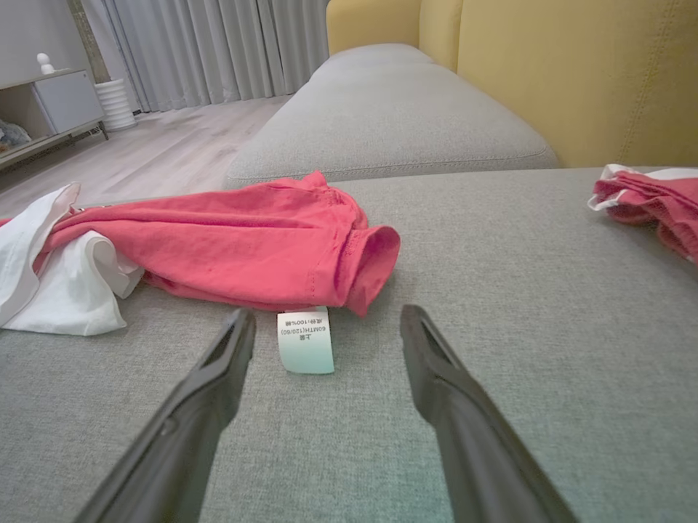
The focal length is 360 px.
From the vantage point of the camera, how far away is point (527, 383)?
160 mm

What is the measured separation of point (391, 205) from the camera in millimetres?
319

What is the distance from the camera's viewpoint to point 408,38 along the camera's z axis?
2.42 metres

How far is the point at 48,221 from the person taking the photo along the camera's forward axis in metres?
0.24

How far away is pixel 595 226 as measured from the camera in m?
0.26

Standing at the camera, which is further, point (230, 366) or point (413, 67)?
point (413, 67)

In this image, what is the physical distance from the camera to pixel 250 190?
28.8cm

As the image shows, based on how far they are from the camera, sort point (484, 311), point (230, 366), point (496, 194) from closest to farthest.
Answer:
point (230, 366) → point (484, 311) → point (496, 194)

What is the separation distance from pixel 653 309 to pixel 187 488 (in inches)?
9.06

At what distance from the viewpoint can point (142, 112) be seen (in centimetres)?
354.2

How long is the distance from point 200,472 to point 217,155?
2099 mm

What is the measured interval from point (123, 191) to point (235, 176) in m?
1.35

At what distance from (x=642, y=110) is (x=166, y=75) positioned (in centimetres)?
390.0

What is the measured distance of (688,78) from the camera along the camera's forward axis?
0.44 m

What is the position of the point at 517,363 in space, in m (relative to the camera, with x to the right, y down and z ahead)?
(0.078, 0.048, 0.169)

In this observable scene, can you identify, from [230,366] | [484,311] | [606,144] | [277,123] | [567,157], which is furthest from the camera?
[277,123]

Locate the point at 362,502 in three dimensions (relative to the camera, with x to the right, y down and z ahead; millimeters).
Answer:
(5, 89, 126)

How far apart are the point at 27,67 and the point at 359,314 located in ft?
11.15

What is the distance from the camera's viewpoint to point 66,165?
215.6 cm

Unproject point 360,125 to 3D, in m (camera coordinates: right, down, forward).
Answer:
(0.019, -0.238, 0.651)

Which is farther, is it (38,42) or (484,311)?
(38,42)

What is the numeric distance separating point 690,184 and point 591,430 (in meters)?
0.16

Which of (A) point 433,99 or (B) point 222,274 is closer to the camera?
(B) point 222,274
